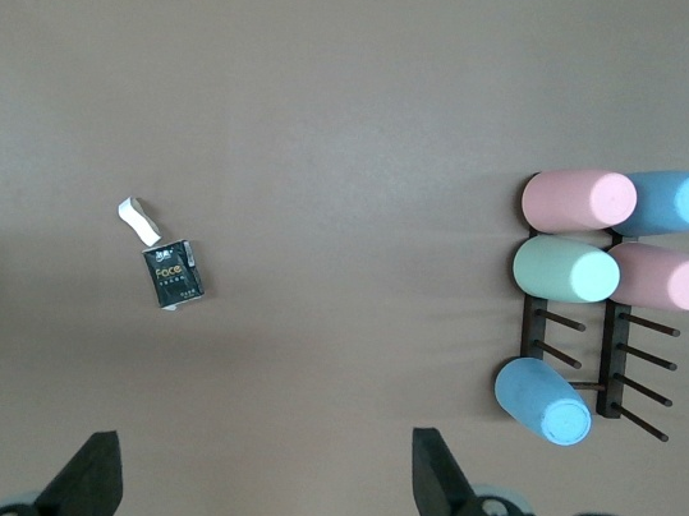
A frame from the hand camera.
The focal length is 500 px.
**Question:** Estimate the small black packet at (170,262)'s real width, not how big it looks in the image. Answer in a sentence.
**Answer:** The small black packet at (170,262) is roughly 5.3 cm across.

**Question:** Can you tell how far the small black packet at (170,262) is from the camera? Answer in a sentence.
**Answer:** In this image, the depth of the small black packet at (170,262) is roughly 60.2 cm.

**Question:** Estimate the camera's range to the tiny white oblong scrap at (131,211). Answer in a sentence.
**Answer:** Looking through the camera, the tiny white oblong scrap at (131,211) is about 60.0 cm away.

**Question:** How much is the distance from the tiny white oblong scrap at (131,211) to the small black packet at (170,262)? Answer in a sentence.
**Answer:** distance from the tiny white oblong scrap at (131,211) to the small black packet at (170,262) is roughly 7.9 cm

